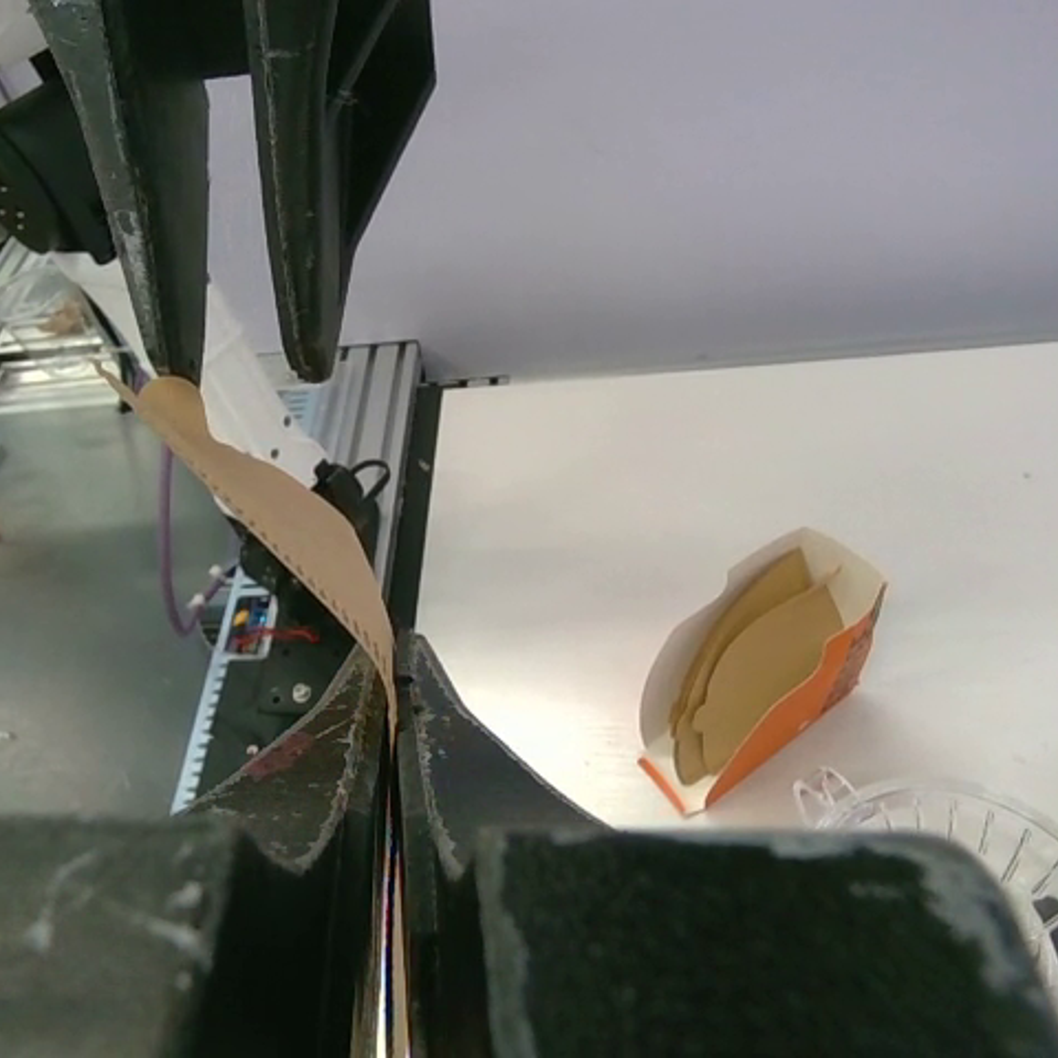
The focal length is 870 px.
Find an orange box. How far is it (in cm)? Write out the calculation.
Pixel: (772, 655)
Edges: (648, 772), (864, 557)
Span in the image = √((864 - 648)² + (772 - 557)²) = 305 px
Actual span ≈ 18.7 cm
Depth = focal length × actual span / span in the image = 870 × 18.7 / 305 = 53.3 cm
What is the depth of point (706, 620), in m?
0.51
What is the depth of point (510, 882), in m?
0.03
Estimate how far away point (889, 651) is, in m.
0.57
